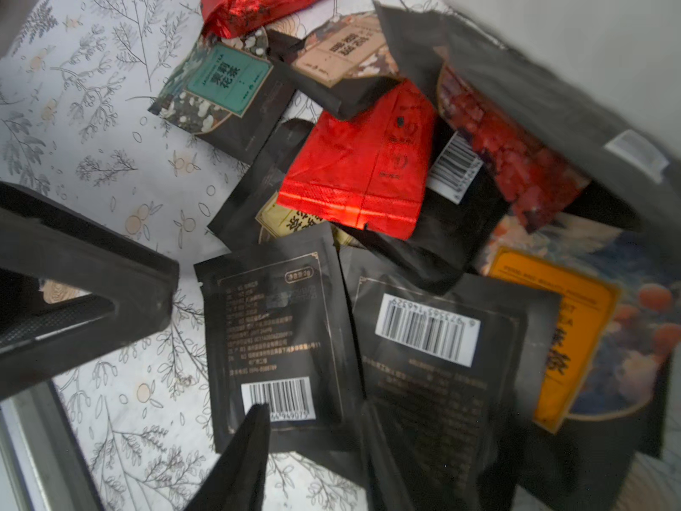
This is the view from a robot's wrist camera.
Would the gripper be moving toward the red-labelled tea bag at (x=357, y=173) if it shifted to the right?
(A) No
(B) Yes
(B)
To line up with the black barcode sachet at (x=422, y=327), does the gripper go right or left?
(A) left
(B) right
(B)
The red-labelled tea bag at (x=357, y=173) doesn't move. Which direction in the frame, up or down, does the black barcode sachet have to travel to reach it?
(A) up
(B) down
(A)
